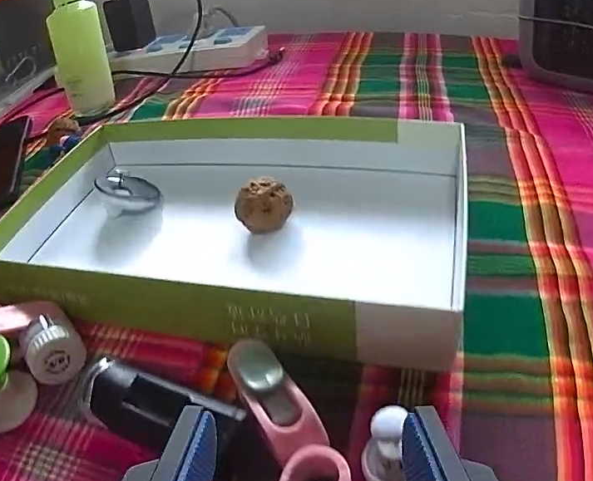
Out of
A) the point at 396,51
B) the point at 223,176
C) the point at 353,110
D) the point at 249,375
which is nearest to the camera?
the point at 249,375

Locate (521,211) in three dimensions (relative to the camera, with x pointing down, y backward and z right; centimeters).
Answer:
(-1.8, -26.5, 12.5)

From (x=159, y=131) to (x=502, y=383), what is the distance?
0.26m

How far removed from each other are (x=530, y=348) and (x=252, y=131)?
205mm

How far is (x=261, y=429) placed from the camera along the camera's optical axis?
160mm

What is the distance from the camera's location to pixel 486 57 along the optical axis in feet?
1.56

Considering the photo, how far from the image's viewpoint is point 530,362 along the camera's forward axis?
0.610 ft

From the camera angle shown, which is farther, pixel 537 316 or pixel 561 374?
pixel 537 316

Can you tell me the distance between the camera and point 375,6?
61.6cm

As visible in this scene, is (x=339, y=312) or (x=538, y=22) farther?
(x=538, y=22)

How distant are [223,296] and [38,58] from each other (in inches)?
25.62

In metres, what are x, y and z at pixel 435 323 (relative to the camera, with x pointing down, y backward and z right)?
(0.028, -0.173, 0.048)

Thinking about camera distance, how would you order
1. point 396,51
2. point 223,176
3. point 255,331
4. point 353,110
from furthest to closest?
point 396,51
point 353,110
point 223,176
point 255,331

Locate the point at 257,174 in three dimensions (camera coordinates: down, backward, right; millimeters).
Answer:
(-41, -317, -24)

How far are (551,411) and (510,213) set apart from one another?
5.03 inches

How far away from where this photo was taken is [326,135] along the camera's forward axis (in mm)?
301

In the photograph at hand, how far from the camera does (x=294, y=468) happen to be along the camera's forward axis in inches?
5.82

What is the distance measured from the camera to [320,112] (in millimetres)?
378

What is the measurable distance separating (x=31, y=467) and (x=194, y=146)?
8.74 inches

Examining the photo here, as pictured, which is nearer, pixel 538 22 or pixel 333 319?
pixel 333 319

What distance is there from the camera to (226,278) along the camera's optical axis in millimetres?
245

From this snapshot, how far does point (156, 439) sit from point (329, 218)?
15.2 centimetres

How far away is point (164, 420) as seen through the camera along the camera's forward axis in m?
0.16
